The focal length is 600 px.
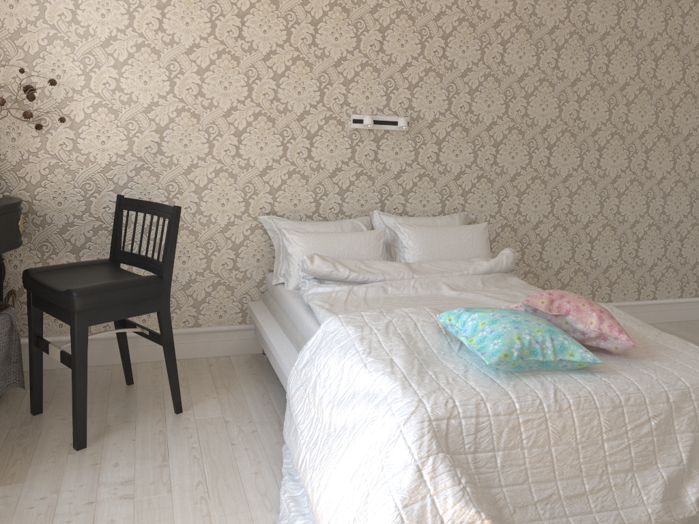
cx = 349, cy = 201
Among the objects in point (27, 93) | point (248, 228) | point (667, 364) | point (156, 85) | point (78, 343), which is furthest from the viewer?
point (248, 228)

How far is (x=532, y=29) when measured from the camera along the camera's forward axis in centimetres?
347

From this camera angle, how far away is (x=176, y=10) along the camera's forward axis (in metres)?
2.84

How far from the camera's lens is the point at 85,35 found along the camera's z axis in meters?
2.73

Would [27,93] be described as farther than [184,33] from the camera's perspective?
No

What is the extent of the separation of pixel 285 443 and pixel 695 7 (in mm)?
3635

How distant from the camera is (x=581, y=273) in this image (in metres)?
3.80

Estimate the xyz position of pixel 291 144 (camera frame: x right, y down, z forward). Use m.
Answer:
(-0.30, -0.29, 3.10)

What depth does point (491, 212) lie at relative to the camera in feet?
11.6

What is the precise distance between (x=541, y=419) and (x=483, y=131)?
214cm

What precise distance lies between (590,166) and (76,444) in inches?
123

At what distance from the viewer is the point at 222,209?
302 centimetres

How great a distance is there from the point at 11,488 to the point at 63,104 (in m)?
1.60

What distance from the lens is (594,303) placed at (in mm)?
1961

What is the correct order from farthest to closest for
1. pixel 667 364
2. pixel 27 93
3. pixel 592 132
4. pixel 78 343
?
pixel 592 132 → pixel 27 93 → pixel 78 343 → pixel 667 364

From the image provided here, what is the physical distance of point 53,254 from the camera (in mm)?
2791

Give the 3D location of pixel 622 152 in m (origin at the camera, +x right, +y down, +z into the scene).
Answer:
(1.72, -0.31, 3.79)

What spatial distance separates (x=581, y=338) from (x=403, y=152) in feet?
5.34

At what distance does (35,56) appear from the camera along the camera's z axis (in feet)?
8.77

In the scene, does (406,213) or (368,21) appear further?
(406,213)

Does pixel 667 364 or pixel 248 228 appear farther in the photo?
pixel 248 228

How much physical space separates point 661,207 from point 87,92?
3492 millimetres

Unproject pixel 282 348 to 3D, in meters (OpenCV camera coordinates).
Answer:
(-0.28, 0.60, 2.47)
